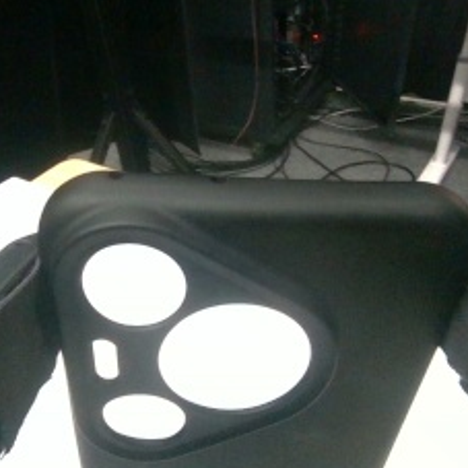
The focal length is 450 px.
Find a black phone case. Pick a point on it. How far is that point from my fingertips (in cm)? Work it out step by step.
Where the fingertips would meet: at (236, 256), depth ≈ 11.2 cm
Black phone case: at (349, 254), depth ≈ 7.6 cm
Ahead = object depth - fingertip depth = 7.6 - 11.2 = -3.6 cm
Right of the fingertips ≈ 1.6 cm
Down from the fingertips ≈ -0.2 cm
Straight-line distance = sqrt(ahead^2 + right^2 + down^2) = sqrt((-3.6)^2 + 1.6^2 + (-0.2)^2) = 3.9 cm
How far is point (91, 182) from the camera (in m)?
0.08
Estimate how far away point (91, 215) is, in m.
0.07
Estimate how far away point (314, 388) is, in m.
0.09
